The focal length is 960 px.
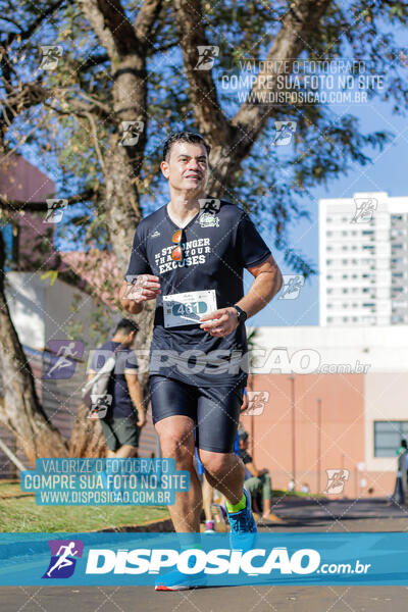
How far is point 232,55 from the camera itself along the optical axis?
12836 mm

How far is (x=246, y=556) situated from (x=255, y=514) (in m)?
7.66

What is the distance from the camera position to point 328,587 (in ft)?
14.9

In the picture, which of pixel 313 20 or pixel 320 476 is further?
pixel 320 476

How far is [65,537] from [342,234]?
7413 centimetres

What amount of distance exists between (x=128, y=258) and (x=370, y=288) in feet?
217

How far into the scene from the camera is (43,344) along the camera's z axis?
21.5 m

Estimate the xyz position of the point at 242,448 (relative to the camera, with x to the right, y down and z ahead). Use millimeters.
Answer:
(410, 1524, 10258)

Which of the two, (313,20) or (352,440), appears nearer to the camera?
(313,20)

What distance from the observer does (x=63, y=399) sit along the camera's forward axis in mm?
18609

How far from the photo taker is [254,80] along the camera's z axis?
37.6 feet

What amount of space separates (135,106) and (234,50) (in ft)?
5.70

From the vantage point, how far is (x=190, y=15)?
36.7 feet

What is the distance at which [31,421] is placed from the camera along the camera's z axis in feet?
38.6

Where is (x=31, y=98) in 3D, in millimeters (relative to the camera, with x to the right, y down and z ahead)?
(-2144, -2574, 11875)

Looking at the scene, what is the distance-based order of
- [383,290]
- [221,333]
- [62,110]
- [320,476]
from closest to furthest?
[221,333] → [62,110] → [320,476] → [383,290]

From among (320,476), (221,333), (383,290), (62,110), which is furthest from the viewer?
(383,290)

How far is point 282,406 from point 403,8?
42.5 meters

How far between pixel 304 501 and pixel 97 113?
1592cm

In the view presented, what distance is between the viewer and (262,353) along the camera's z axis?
20062 mm

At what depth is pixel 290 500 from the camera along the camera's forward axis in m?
26.5

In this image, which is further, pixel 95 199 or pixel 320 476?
pixel 320 476

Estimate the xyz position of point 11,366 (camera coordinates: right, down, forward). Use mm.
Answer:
(-2389, 754, 11898)
